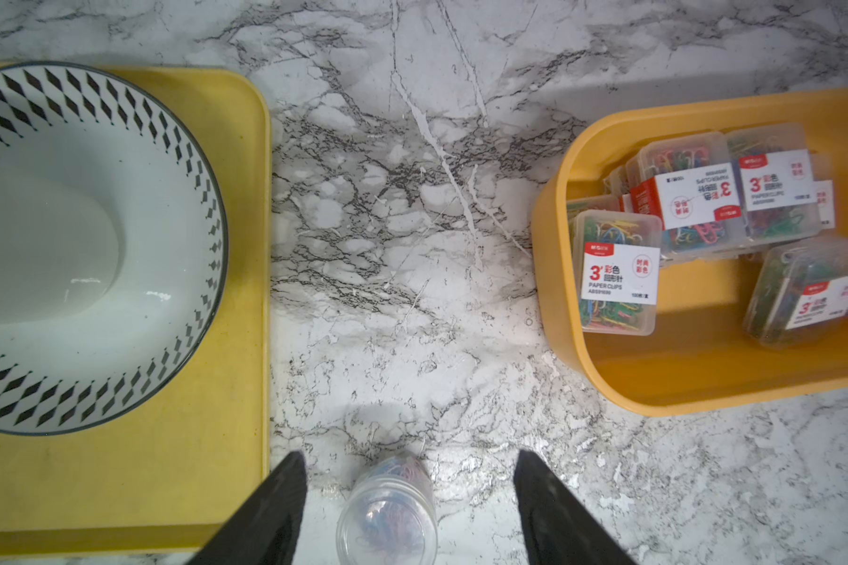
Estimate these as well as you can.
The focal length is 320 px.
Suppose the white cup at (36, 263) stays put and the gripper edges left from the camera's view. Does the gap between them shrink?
yes

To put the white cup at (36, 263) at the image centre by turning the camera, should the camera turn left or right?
left

